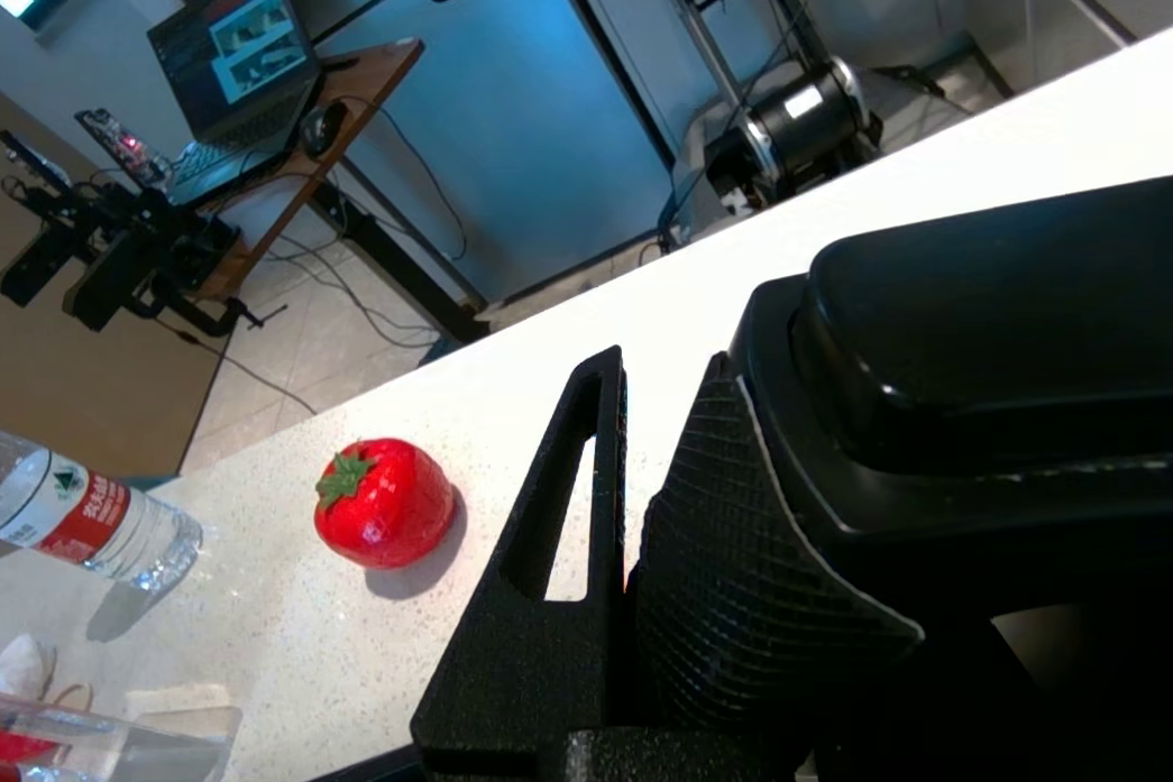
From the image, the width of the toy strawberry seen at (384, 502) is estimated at 80 mm.
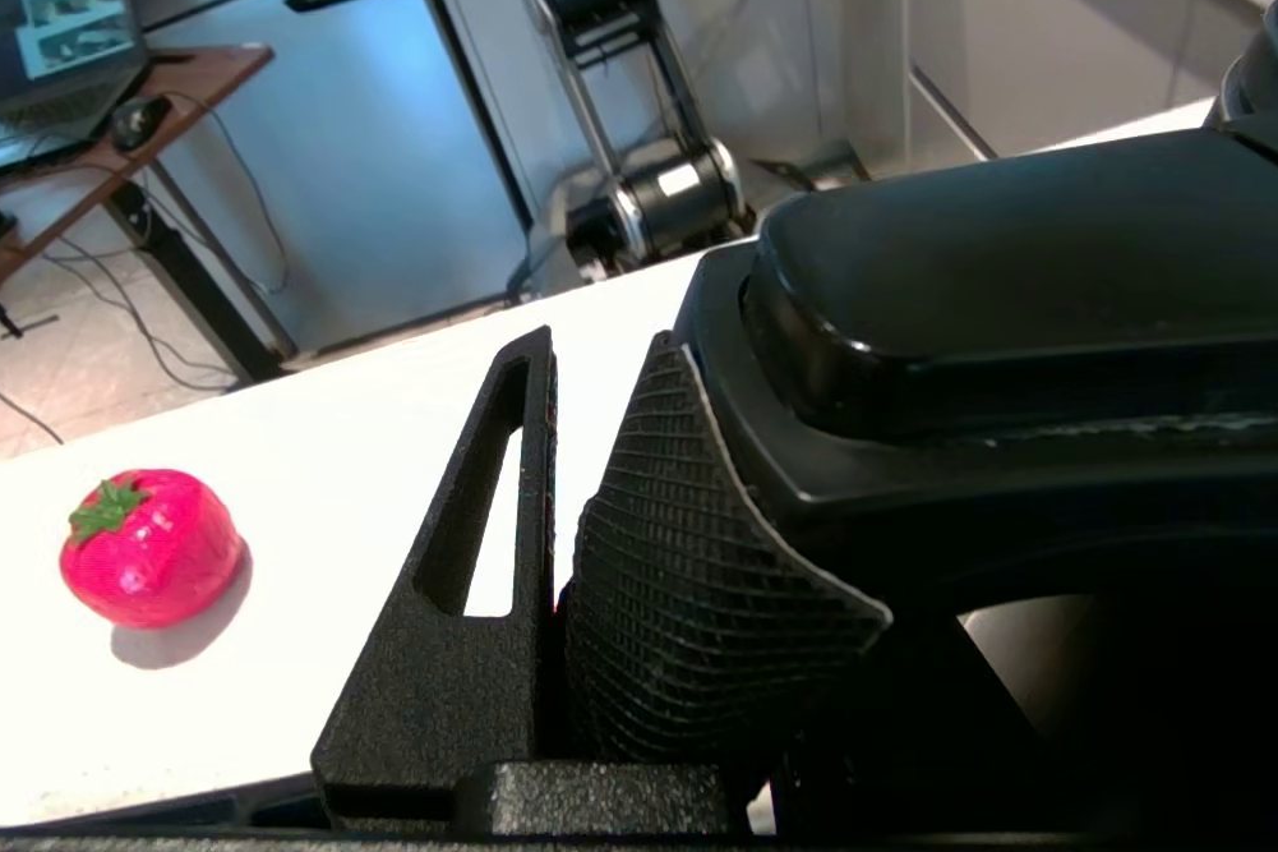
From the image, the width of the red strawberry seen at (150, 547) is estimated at 81 mm.
